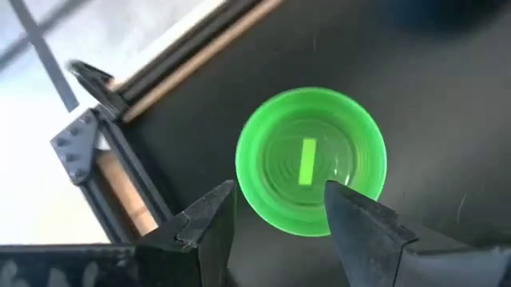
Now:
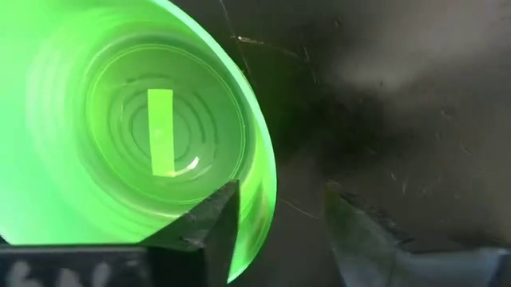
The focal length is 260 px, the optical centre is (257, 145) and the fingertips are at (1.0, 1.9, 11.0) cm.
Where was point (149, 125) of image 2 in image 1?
[301, 156]
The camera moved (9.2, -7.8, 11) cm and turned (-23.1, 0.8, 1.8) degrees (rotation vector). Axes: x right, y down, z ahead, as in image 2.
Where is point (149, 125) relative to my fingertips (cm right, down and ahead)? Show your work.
In image 1: (301, 156)
Lens distortion: small
With the camera's turn undone = (301, 156) rotated by (23.1, -0.8, -1.8) degrees = (299, 46)
Shift in x = 299 - 149 = 150 px
Pixels from centre = 299 - 257 = 42 px
Depth = (focal length * move right - pixels from centre * move ahead) / shift = (260 * 9.2 - 42 * 11) / 150 = (2392 - 462) / 150 = 1930 / 150 = 12.9 cm
Right of the camera = (x - centre x) * depth / focal length = (149 - 257) * 12.9 / 260 = -5.4 cm
Down from the camera = (y - centre y) * depth / focal length = (125 - 145) * 12.9 / 260 = -1.0 cm
Offset = (right, down, depth) - fingertips = (-5.4, -1.0, 12.9) - (1.0, 1.9, 11.0) = (-6.4, -2.9, 1.9) cm
Would closing now pinch that exact spot? no
